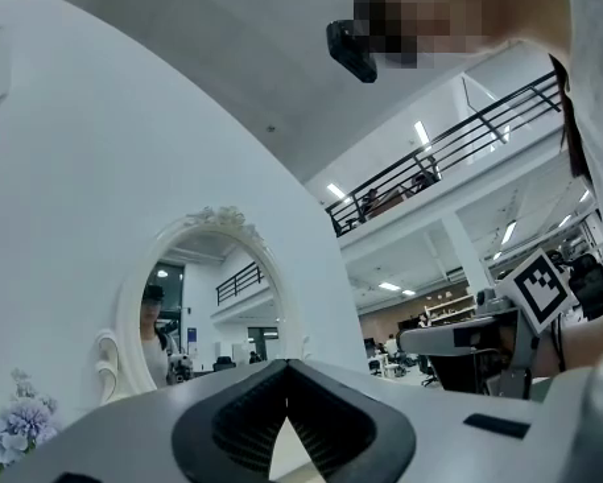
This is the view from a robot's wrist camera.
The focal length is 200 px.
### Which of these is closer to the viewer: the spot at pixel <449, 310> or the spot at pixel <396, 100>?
spot at pixel <396, 100>

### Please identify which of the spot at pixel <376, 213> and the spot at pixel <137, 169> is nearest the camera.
spot at pixel <137, 169>

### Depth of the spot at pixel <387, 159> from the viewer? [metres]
4.70

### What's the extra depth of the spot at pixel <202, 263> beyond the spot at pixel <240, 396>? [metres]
0.50

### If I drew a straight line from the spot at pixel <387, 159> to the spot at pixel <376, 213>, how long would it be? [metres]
1.89

